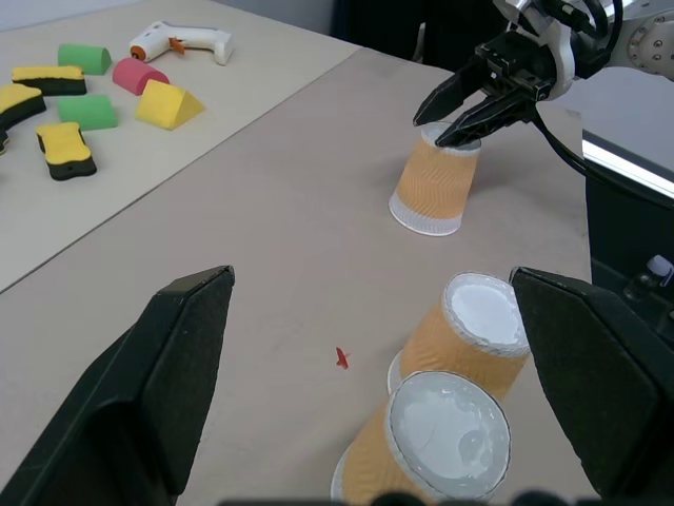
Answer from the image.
The point at (409,474) lies at roughly 15cm from the camera.
The distance between the lens and the held cup at (432,190) is 36cm.
Measured from the camera, the point at (191,31) is 60cm away.
The point at (150,78) has a depth from the camera of 49cm.
